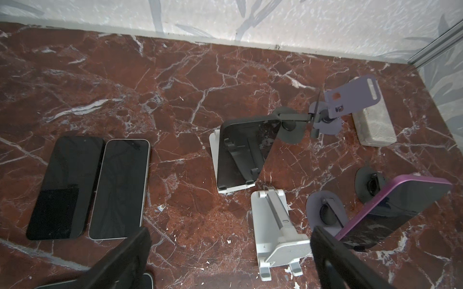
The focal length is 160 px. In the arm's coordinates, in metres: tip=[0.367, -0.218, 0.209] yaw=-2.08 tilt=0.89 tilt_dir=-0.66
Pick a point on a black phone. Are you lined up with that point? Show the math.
Black phone: pixel (119, 198)
Spot straight below the gripper: (208, 224)
Offset right in the picture ≈ -0.142 m
Offset up in the picture ≈ 0.037 m
Picture right, in the arm's axes = (cos(yaw), sin(yaw)) = (cos(-2.08), sin(-2.08)) = (-0.487, -0.873)
Picture up, in the arm's axes = (-sin(yaw), cos(yaw)) = (0.873, -0.487)
Move = offset right × picture right + offset up × picture up = -0.142 × (-0.487, -0.873) + 0.037 × (0.873, -0.487) = (0.101, 0.106) m
Goal = tip + move = (0.367, -0.218) + (0.101, 0.106) = (0.468, -0.112) m
Length of the move = √(0.101² + 0.106²) = 0.146 m
Lined up (within 0.02 m)? 0.146 ≥ 0.02, so no
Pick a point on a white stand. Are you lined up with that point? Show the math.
White stand: pixel (282, 246)
Spot straight below the gripper: (208, 224)
Offset right in the picture ≈ 0.080 m
Offset up in the picture ≈ -0.020 m
Picture right, in the arm's axes = (cos(yaw), sin(yaw)) = (cos(-2.08), sin(-2.08)) = (-0.487, -0.873)
Picture up, in the arm's axes = (-sin(yaw), cos(yaw)) = (0.873, -0.487)
Move = offset right × picture right + offset up × picture up = 0.080 × (-0.487, -0.873) + (-0.020) × (0.873, -0.487) = (-0.056, -0.060) m
Goal = tip + move = (0.367, -0.218) + (-0.056, -0.060) = (0.311, -0.278) m
Length of the move = √((-0.056)² + (-0.060)²) = 0.082 m
Lined up (within 0.02 m)? 0.082 ≥ 0.02, so no
